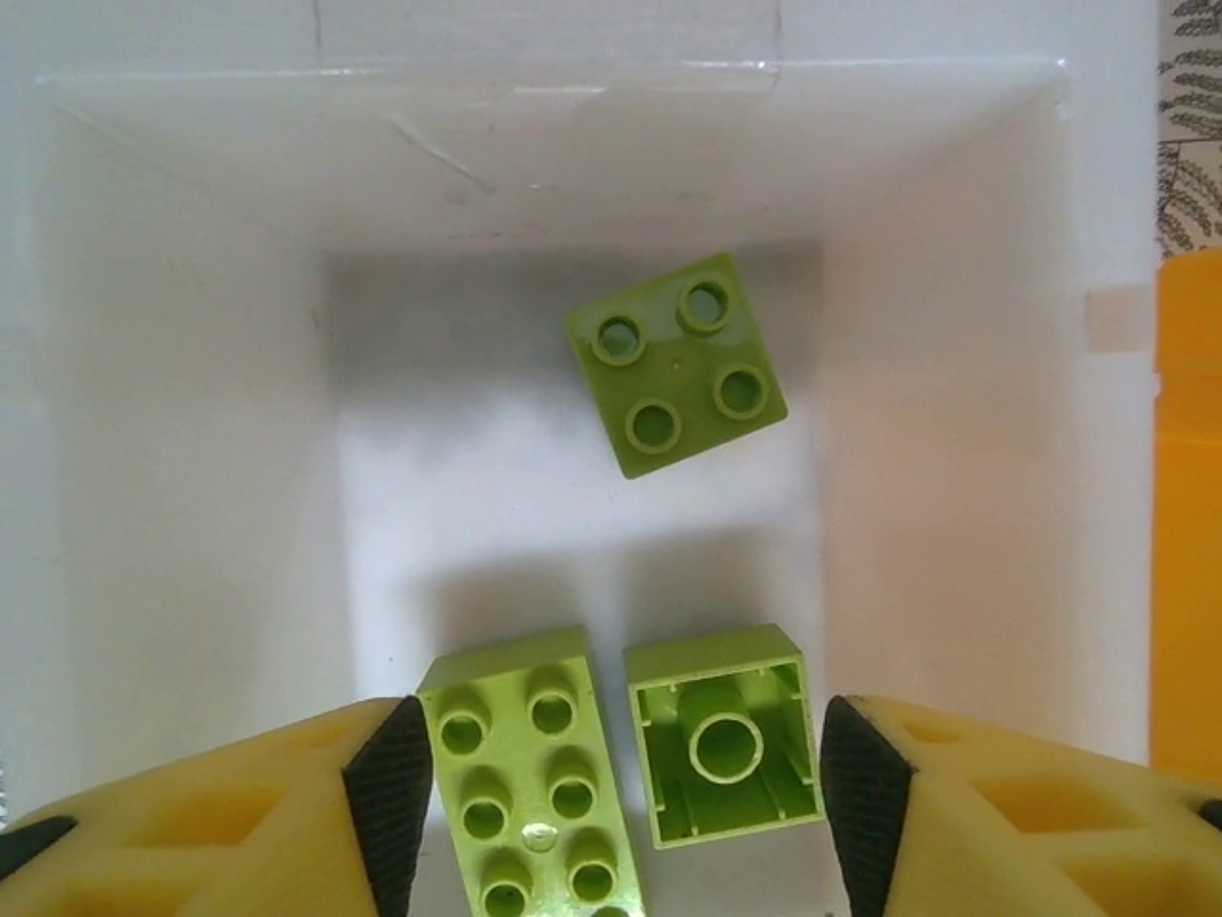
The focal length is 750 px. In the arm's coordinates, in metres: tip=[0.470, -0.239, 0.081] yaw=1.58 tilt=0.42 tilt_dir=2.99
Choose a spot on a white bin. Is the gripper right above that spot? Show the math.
White bin: at (308, 463)
Spot straight below the gripper: (607, 616)
Offset right in the picture: about -0.054 m
Offset up in the picture: about 0.033 m
Picture right, in the arm's axes = (cos(yaw), sin(yaw)) = (cos(1.58), sin(1.58)) = (-0.009, 1.000)
Picture up, in the arm's axes = (-sin(yaw), cos(yaw)) = (-1.000, -0.009)
Move = offset right * picture right + offset up * picture up = -0.054 * (-0.009, 1.000) + 0.033 * (-1.000, -0.009) = (-0.033, -0.054) m
Target = tip + move = (0.470, -0.239) + (-0.033, -0.054) = (0.437, -0.293) m
Length of the move = sqrt((-0.033)^2 + (-0.054)^2) = 0.063 m
Lined up (within 0.02 m)? 0.063 >= 0.02, so no
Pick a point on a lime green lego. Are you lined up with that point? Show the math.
Lime green lego: at (676, 367)
Spot straight below the gripper: (607, 616)
Offset right in the picture: about 0.011 m
Offset up in the picture: about 0.050 m
Picture right, in the arm's axes = (cos(yaw), sin(yaw)) = (cos(1.58), sin(1.58)) = (-0.009, 1.000)
Picture up, in the arm's axes = (-sin(yaw), cos(yaw)) = (-1.000, -0.009)
Move = offset right * picture right + offset up * picture up = 0.011 * (-0.009, 1.000) + 0.050 * (-1.000, -0.009) = (-0.050, 0.011) m
Target = tip + move = (0.470, -0.239) + (-0.050, 0.011) = (0.420, -0.228) m
Length of the move = sqrt((-0.050)^2 + 0.011^2) = 0.051 m
Lined up (within 0.02 m)? 0.051 >= 0.02, so no
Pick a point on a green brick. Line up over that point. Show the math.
Green brick: at (718, 702)
Spot straight below the gripper: (607, 616)
Offset right in the picture: about 0.018 m
Offset up in the picture: about -0.010 m
Picture right, in the arm's axes = (cos(yaw), sin(yaw)) = (cos(1.58), sin(1.58)) = (-0.009, 1.000)
Picture up, in the arm's axes = (-sin(yaw), cos(yaw)) = (-1.000, -0.009)
Move = offset right * picture right + offset up * picture up = 0.018 * (-0.009, 1.000) + (-0.010) * (-1.000, -0.009) = (0.010, 0.018) m
Target = tip + move = (0.470, -0.239) + (0.010, 0.018) = (0.480, -0.221) m
Length of the move = sqrt(0.010^2 + 0.018^2) = 0.021 m
Lined up before the move (within 0.02 m)? 0.021 >= 0.02, so no
